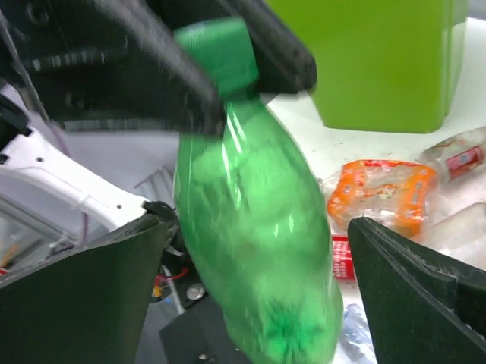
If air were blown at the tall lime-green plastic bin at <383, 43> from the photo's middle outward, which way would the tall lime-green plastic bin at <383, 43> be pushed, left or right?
right

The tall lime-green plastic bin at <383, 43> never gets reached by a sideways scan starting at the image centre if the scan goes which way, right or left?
left

